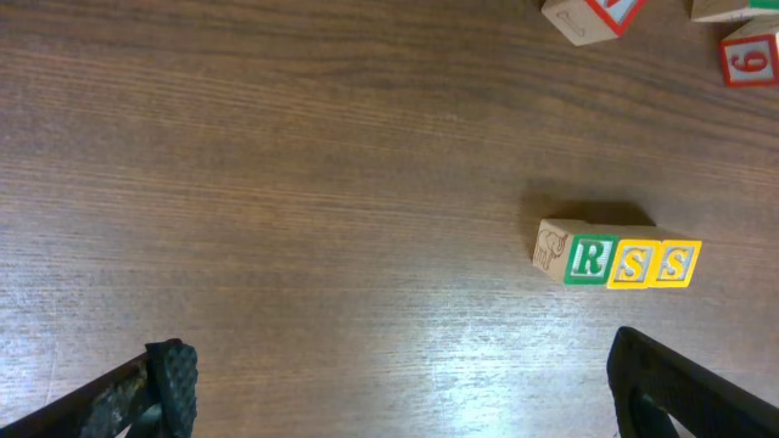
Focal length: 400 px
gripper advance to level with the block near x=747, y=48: 18 cm
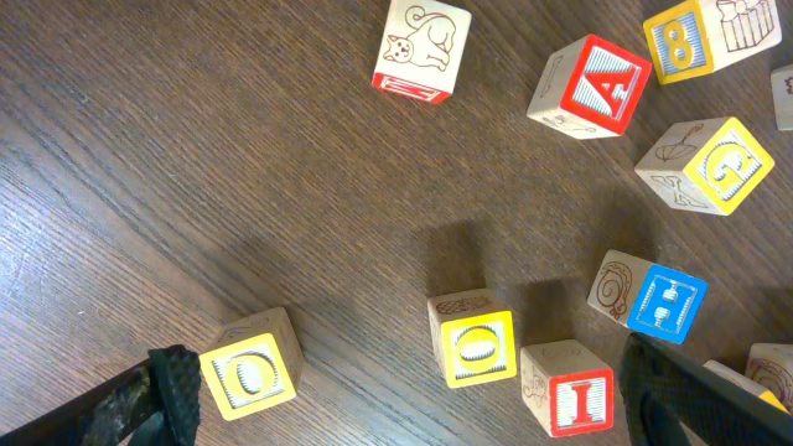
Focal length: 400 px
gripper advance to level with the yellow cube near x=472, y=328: 6 cm
